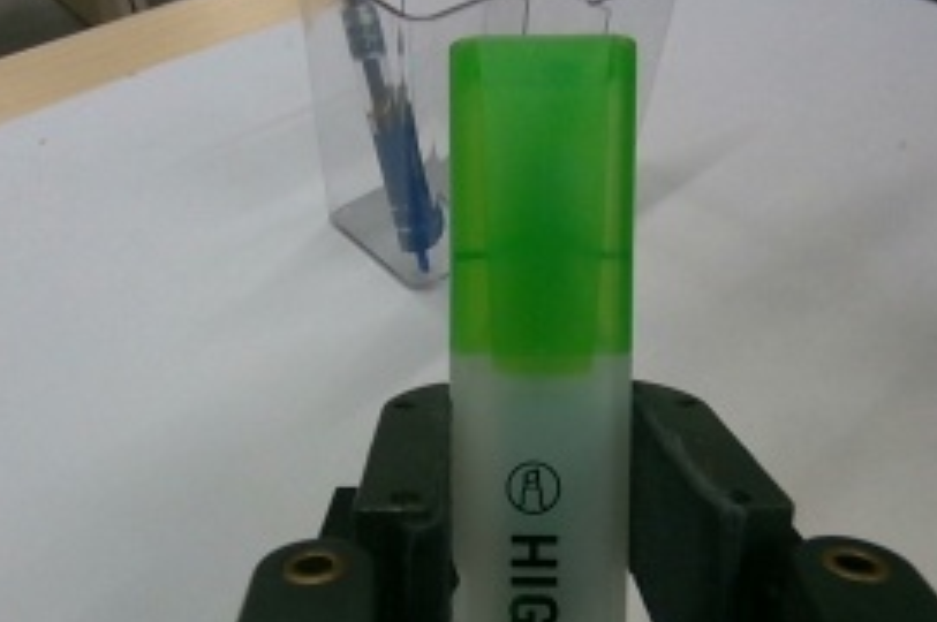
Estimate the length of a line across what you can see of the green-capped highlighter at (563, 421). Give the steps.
Physical size ≈ 1.9 cm
Opposite edges: (456, 421), (629, 422)
Size in the image = √((629 - 456)² + (422 - 421)²) = 173 px
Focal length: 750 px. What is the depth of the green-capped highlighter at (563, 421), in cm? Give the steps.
Distance = focal length · physical size / size in the image = 750 · 1.9 / 173 = 8.2 cm
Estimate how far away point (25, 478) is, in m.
0.223
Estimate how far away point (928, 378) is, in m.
0.264
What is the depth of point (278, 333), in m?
0.263
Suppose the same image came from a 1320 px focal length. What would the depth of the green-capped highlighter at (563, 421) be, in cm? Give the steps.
Distance = focal length · physical size / size in the image = 1320 · 1.9 / 173 = 14.5 cm
